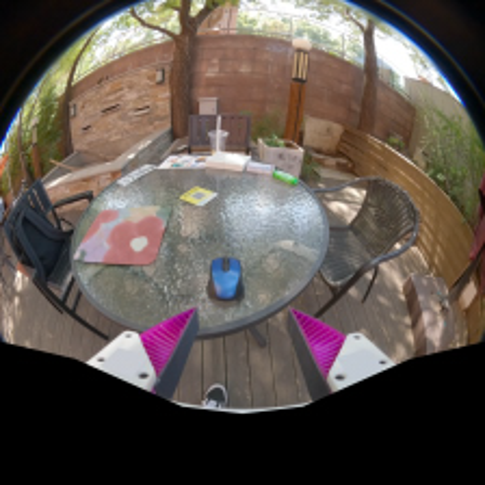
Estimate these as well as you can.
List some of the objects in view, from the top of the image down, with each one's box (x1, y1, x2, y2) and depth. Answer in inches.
1. white planter box: [258, 139, 303, 178]; 71.9 in
2. green marker: [273, 171, 299, 184]; 25.2 in
3. black chair: [314, 178, 420, 318]; 32.4 in
4. yellow card: [180, 186, 217, 206]; 21.4 in
5. floral mouse pad: [74, 206, 171, 264]; 16.0 in
6. blue computer mouse: [208, 258, 245, 301]; 12.1 in
7. black sneaker: [201, 383, 227, 409]; 26.6 in

